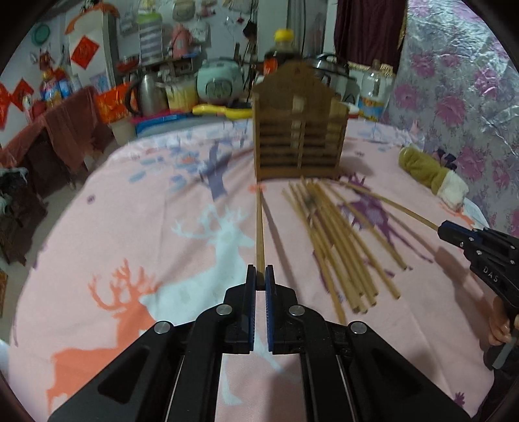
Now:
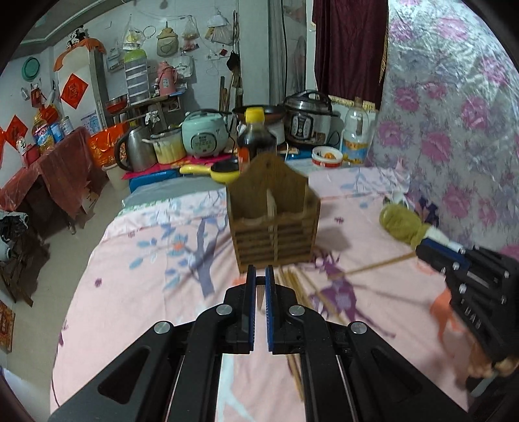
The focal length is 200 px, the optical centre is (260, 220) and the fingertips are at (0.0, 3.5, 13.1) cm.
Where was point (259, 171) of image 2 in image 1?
[287, 75]
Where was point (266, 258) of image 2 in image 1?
[289, 164]
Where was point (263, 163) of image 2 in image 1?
[292, 69]
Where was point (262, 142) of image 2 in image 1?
[291, 55]
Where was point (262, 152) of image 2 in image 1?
[291, 61]
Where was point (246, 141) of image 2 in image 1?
[273, 53]
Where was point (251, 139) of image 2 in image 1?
[280, 51]
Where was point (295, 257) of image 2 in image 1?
[319, 169]
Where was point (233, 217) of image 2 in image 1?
[259, 108]
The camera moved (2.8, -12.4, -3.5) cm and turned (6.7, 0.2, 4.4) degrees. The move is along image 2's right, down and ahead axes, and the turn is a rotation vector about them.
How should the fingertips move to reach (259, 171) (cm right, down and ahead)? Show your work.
Match in image 1: (287, 75)
Lens distortion: too large to triangulate
Estimated depth: about 31.9 cm
Right of the camera: about -0.2 cm
Down from the camera: about -8.1 cm
Offset = (right, down, depth) - fingertips = (-0.2, -8.1, 31.9) - (0.0, 3.5, 13.1) = (-0.2, -11.6, 18.8) cm
Would the fingertips close on that exact spot? no
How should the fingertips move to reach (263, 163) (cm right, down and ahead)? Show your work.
Match in image 1: (292, 69)
Lens distortion: too large to triangulate
Estimated depth: about 31.3 cm
Right of the camera: about 0.5 cm
Down from the camera: about -9.2 cm
Offset = (right, down, depth) - fingertips = (0.5, -9.2, 31.3) - (0.0, 3.5, 13.1) = (0.5, -12.7, 18.2) cm
Would the fingertips close on that exact spot? no
